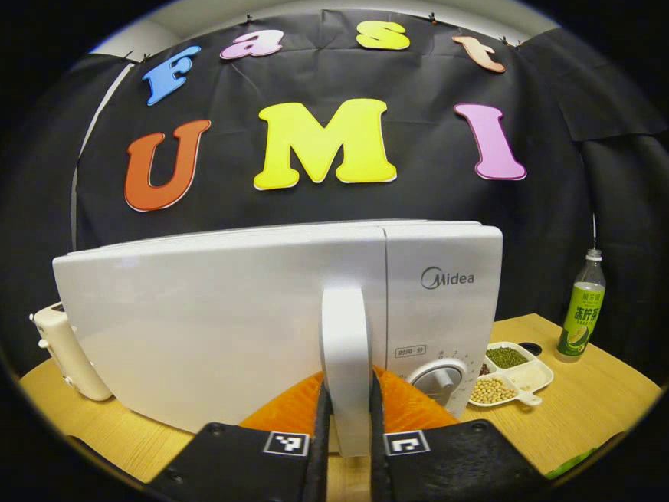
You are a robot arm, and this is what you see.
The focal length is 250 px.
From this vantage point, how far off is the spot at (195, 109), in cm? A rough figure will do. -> 52 centimeters
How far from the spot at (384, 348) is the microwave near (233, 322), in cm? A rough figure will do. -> 9 centimeters
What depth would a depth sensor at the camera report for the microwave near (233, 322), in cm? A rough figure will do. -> 12 centimeters
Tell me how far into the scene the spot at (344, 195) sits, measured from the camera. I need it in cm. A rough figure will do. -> 53 centimeters
